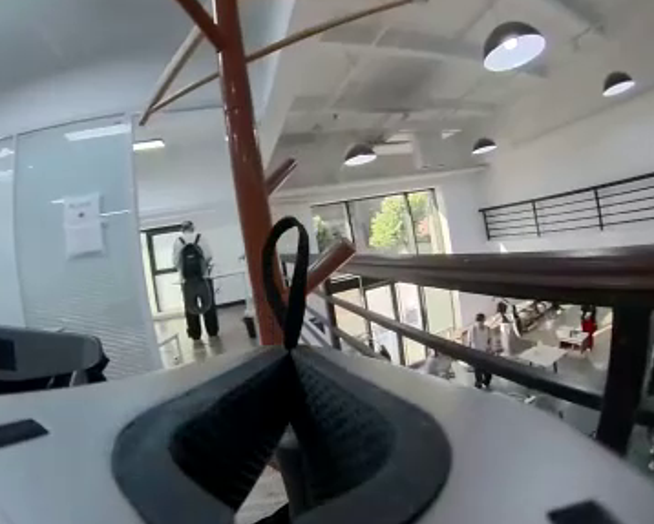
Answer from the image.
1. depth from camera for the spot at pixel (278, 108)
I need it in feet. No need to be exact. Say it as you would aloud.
six feet
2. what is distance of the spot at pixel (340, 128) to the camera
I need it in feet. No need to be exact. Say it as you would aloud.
seventeen feet
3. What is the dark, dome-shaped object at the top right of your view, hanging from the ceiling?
A pendant lamp
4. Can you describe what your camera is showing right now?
A bright indoor space seen from an upper level, with a black looped object and pale surface up close, a reddish-brown post and dark railing beyond, a person with a backpack on the left, and people and tables on the lower floor to the right.
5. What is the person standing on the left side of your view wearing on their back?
A dark backpack
